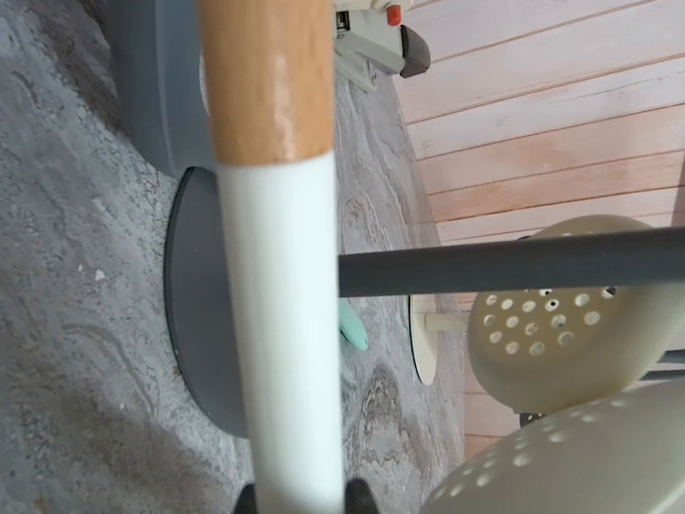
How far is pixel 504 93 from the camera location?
587mm

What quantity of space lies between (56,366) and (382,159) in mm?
378

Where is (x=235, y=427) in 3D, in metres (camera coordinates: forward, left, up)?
(0.206, 0.047, -0.068)

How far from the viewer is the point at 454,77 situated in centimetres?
57.3

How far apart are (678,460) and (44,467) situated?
17.3cm

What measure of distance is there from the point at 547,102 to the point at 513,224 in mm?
219

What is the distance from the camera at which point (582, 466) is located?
0.147 metres

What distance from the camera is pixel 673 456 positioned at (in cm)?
13.9

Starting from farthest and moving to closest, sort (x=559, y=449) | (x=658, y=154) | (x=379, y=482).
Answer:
(x=658, y=154), (x=379, y=482), (x=559, y=449)

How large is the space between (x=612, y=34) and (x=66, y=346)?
1.927ft

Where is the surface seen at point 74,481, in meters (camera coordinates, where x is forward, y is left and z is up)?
(0.137, 0.078, -0.061)

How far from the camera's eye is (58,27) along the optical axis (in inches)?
5.47

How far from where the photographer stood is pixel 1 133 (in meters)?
0.121

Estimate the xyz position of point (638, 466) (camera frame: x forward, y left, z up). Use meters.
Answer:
(0.140, -0.081, -0.054)

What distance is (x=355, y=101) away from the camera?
0.403 m

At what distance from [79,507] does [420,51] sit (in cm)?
37.4

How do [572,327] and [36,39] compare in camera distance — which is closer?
[36,39]

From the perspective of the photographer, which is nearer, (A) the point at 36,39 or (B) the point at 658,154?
(A) the point at 36,39

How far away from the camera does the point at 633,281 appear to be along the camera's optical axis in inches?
6.76

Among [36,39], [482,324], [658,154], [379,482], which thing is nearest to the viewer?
[36,39]

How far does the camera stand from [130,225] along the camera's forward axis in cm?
16.2

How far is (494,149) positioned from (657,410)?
0.544m

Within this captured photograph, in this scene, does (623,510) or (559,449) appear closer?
(623,510)
